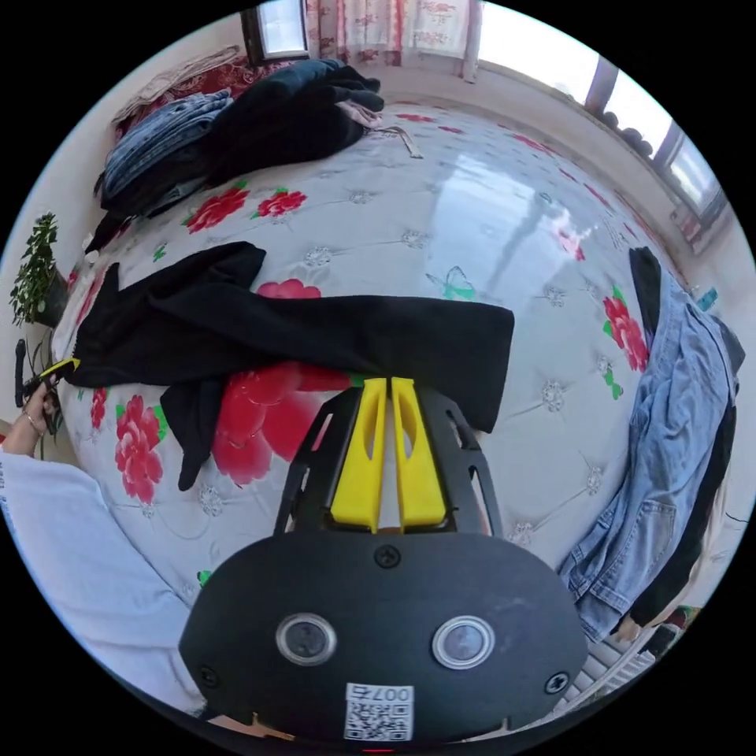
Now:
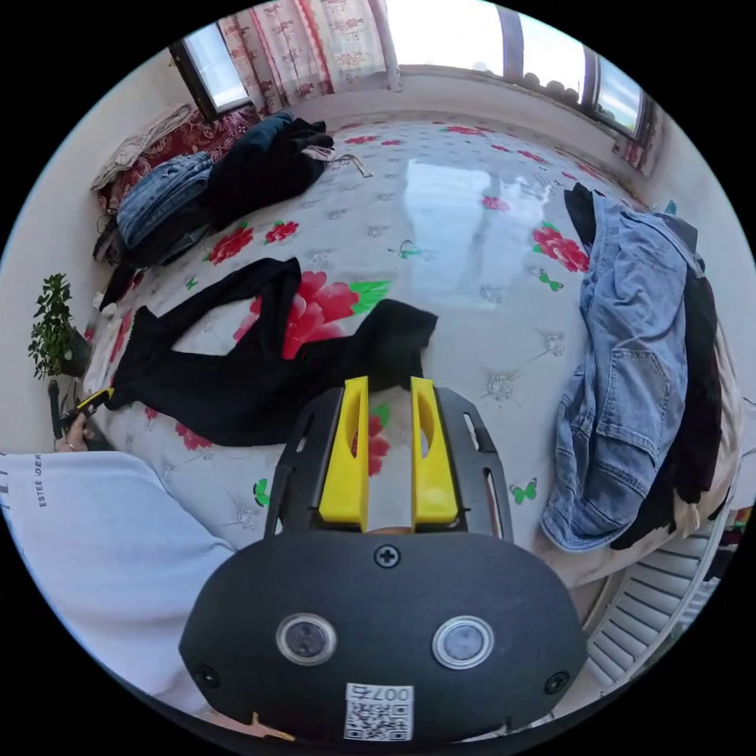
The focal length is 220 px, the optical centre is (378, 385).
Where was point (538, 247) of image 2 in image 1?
[606, 323]
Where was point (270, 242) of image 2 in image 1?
[261, 216]
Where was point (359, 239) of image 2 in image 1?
[385, 243]
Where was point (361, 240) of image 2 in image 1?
[388, 246]
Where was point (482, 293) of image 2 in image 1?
[542, 390]
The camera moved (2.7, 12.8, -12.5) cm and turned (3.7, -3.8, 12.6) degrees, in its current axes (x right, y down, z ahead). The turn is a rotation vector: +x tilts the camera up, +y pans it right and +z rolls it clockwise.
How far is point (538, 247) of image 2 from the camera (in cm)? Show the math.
In image 1: (606, 323)
Lens distortion: too large to triangulate
Depth by eye ≈ 34.9 cm
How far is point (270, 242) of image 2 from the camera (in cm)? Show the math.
In image 1: (261, 216)
Lens distortion: too large to triangulate
Depth by eye ≈ 43.8 cm
